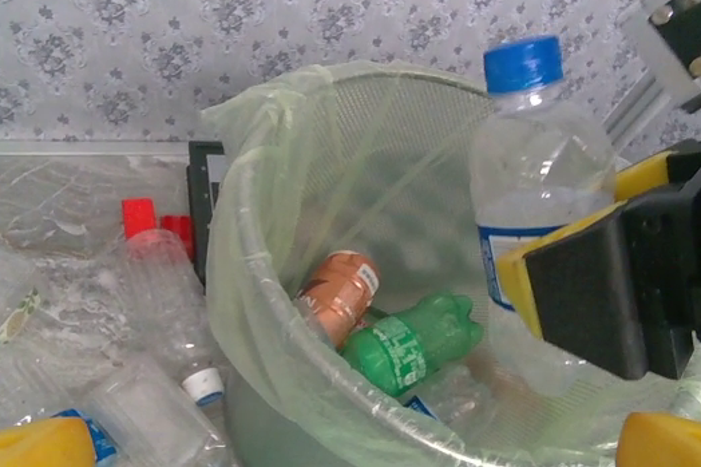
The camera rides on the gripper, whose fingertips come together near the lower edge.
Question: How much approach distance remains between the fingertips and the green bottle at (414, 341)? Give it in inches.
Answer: roughly 11.1 inches

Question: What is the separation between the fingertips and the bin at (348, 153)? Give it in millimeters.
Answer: roughly 302 millimeters

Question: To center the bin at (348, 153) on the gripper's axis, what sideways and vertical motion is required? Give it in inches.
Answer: left: 0.1 inches, then down: 1.1 inches

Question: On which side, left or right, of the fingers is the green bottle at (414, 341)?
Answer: right

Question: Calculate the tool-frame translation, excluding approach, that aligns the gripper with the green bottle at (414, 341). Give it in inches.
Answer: right: 2.0 inches, then down: 7.0 inches

